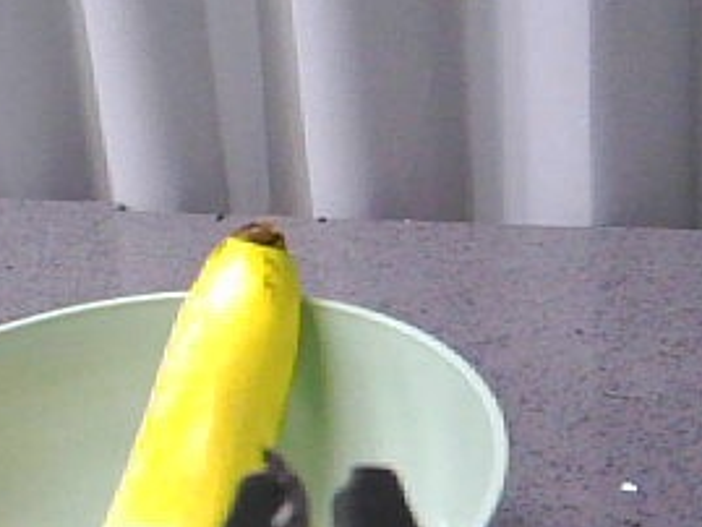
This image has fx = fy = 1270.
true distance the point at 24,189 to the point at 199,465 ... 0.512 m.
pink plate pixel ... Not in frame.
deeper of the point at 100,517 and the point at 583,254 ... The point at 583,254.
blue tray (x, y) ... Can't see any blue tray.
banana pixel ... 189,450
